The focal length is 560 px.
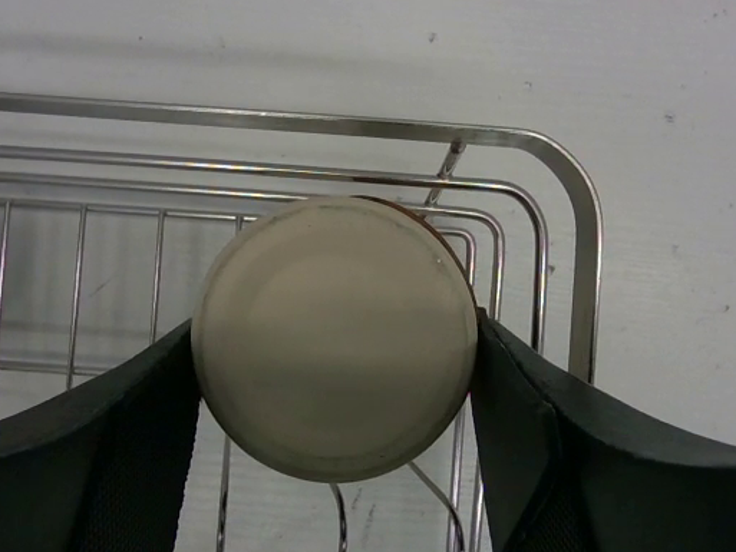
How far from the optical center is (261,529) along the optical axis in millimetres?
236

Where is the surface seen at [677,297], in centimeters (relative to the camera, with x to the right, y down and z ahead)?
(13.0, 0.9, 23.2)

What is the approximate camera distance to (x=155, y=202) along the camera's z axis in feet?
0.767

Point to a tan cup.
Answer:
(332, 320)

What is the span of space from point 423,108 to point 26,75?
16.8 centimetres

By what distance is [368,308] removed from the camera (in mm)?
120

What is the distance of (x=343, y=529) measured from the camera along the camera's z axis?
0.236 meters

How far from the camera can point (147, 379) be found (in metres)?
0.102

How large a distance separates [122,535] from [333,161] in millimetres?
170

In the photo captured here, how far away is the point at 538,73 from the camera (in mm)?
230

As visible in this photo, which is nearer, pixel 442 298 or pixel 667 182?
pixel 442 298

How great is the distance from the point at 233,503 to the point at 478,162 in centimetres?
17.6

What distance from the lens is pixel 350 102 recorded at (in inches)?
9.11

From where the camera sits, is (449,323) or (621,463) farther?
(449,323)

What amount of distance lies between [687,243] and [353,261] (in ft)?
0.580

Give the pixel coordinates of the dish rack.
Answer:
(578, 263)

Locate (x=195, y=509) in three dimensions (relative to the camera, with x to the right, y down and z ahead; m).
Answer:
(-0.072, 0.098, 0.236)

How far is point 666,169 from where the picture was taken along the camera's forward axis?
23.1cm

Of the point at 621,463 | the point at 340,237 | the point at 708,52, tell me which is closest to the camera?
the point at 621,463
